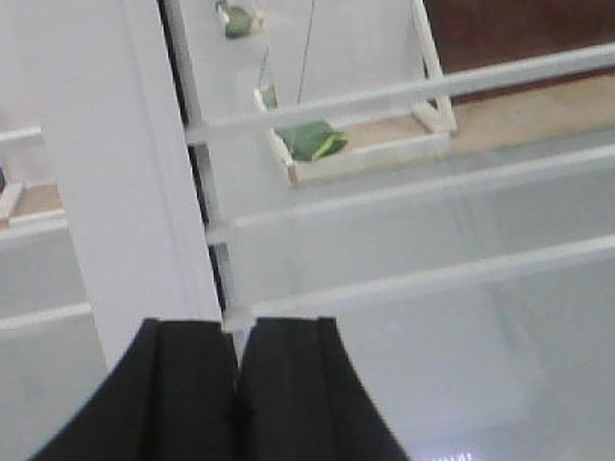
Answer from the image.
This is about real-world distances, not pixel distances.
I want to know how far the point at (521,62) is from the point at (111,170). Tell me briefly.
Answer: Roughly 0.272 m in a straight line.
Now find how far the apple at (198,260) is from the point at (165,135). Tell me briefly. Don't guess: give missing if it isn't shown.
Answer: missing
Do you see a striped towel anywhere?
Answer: No
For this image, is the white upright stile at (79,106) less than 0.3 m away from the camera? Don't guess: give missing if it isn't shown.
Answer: No
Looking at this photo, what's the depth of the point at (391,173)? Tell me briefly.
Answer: Estimated at 0.453 m.
